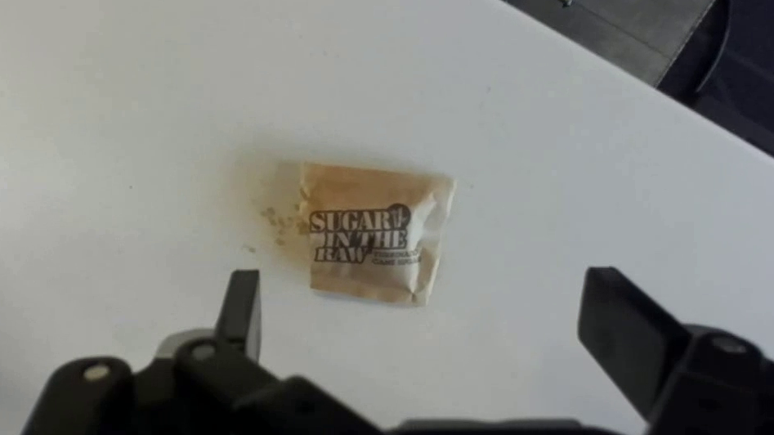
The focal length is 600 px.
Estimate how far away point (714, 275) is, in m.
0.218
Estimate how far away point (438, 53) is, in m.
0.205
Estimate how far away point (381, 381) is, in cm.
23.7
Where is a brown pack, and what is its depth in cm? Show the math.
Location: (375, 232)
Opposite edges: (297, 228), (441, 241)
Size in pixels = √((441 - 297)² + (241 - 228)²) = 145 px
Physical size ≈ 5.3 cm
Depth = focal length · physical size / size in pixels = 600 · 5.3 / 145 = 21.9 cm
